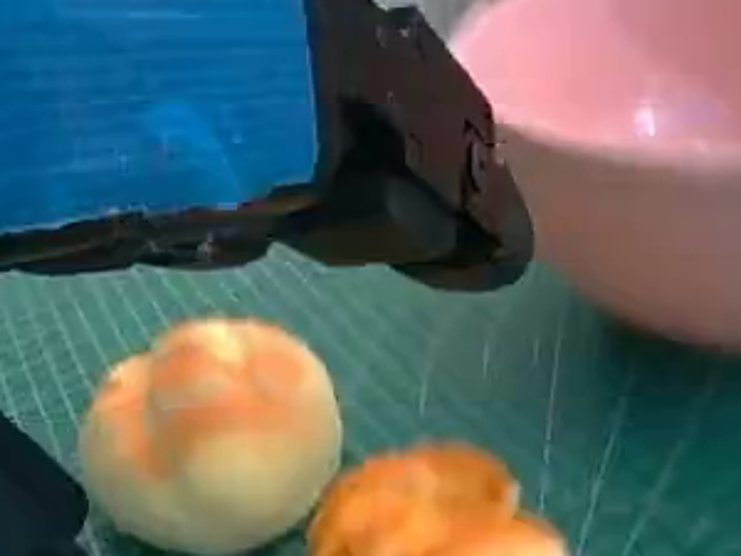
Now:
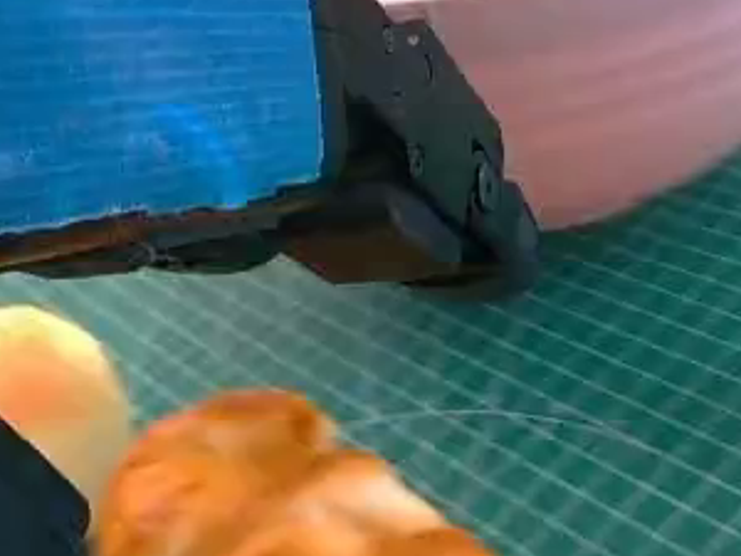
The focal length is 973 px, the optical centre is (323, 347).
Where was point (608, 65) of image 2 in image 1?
out of view
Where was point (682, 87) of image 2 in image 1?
out of view
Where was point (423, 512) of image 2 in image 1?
out of view
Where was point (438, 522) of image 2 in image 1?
out of view
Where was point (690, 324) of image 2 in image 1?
out of view
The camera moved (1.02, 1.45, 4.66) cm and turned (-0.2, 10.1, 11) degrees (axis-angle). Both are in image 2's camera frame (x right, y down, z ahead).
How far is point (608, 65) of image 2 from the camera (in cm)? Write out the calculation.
In image 1: out of view, so can't triangulate
Depth by eye ~ 20.5 cm
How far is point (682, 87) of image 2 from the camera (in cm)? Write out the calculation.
In image 1: out of view, so can't triangulate
Depth by eye ~ 21.4 cm
